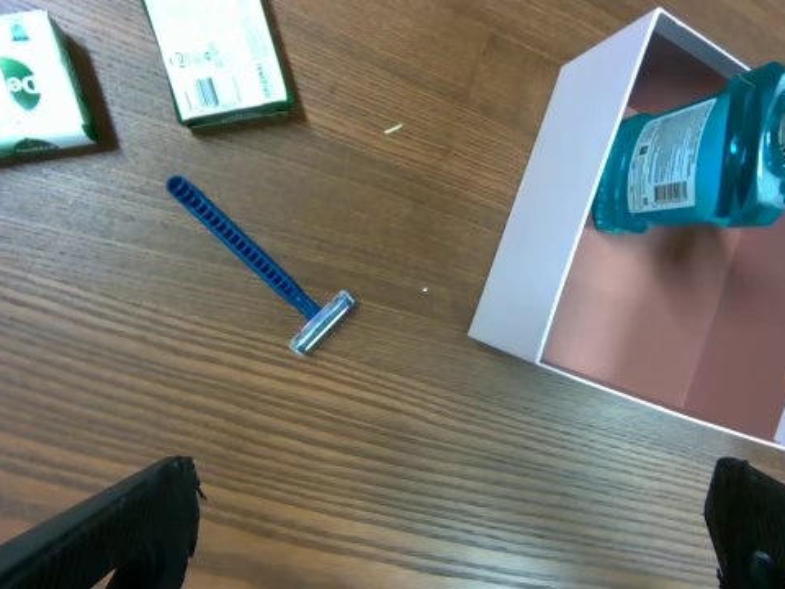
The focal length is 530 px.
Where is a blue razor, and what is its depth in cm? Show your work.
Location: (326, 318)
Opposite edges: (176, 176), (328, 329)
Apparent span = sqrt((328 - 176)**2 + (329 - 176)**2) = 216 px
Actual span ~ 11.3 cm
Depth = focal length * actual span / apparent span = 530 * 11.3 / 216 = 27.7 cm
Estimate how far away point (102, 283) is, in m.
0.27
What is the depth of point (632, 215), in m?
0.33
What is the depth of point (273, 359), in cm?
30.3
